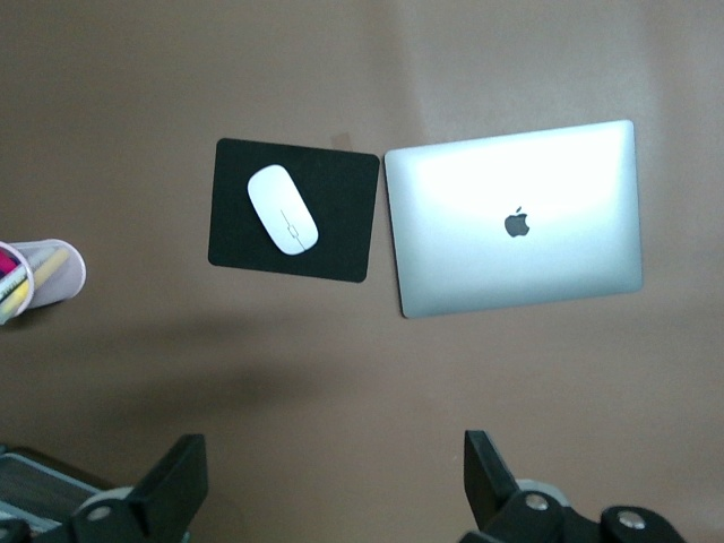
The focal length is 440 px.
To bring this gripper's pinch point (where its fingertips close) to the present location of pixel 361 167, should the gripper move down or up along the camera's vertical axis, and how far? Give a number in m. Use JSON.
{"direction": "up", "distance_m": 0.196}

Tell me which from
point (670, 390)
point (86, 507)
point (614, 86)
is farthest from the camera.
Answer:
point (670, 390)

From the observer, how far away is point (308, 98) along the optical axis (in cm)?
53.7

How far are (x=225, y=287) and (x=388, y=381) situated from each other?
24.5cm

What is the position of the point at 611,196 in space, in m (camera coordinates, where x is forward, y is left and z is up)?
(0.533, -0.301, 0.098)

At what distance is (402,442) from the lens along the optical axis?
0.58 metres

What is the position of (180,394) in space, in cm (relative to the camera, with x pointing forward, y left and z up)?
(58.8, 25.0, -15.9)

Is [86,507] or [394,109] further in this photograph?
[394,109]

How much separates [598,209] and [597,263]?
0.216 ft

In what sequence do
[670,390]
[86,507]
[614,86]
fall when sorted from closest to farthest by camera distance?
[86,507] → [614,86] → [670,390]

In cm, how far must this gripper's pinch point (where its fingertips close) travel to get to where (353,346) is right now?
40.9

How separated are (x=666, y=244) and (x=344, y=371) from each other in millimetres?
437

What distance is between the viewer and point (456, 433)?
1.906ft

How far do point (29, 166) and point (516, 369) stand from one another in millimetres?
680

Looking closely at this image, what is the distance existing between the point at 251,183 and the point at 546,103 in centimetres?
37.1

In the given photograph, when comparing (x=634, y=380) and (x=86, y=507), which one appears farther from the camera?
(x=634, y=380)

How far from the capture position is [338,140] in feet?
1.78

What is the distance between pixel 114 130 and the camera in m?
0.55

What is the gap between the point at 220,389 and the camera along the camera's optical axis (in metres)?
0.58

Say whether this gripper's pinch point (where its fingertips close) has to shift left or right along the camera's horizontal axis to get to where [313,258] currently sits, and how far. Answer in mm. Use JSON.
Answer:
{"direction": "left", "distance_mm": 55}

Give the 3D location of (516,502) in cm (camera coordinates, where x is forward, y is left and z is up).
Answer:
(10.5, -3.7, -5.5)

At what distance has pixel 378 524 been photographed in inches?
23.62

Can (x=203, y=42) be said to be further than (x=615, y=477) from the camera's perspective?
No

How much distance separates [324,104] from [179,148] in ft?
0.63

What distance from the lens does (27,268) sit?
1.584 ft

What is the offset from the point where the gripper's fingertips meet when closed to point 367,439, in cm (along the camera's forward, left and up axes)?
(42.2, -1.2, -15.6)

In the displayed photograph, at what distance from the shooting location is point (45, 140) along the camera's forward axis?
554 millimetres
